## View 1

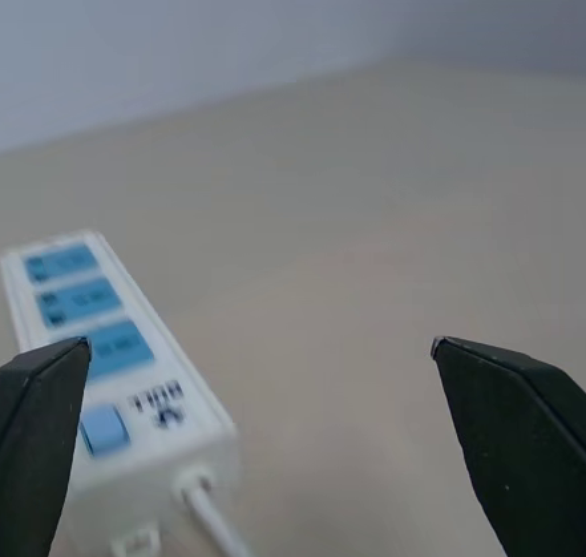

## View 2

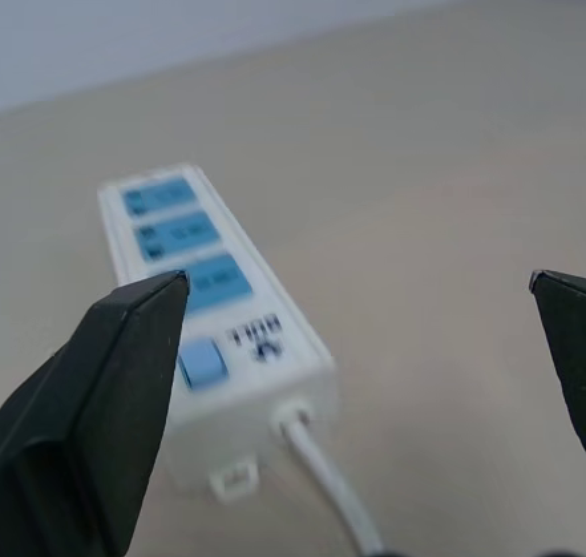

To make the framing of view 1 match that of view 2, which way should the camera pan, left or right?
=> left
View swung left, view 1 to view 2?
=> yes
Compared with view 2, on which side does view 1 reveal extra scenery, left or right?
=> right
